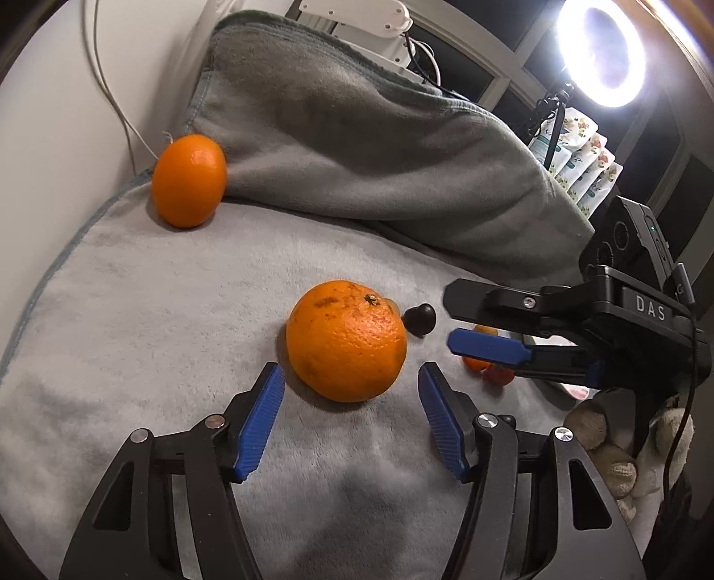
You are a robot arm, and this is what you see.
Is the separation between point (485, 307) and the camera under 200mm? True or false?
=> True
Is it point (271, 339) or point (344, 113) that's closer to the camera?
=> point (271, 339)
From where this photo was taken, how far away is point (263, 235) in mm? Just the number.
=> 224
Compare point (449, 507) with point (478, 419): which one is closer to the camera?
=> point (478, 419)
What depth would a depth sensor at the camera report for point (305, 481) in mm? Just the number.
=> 111
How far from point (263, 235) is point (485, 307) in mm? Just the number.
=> 185
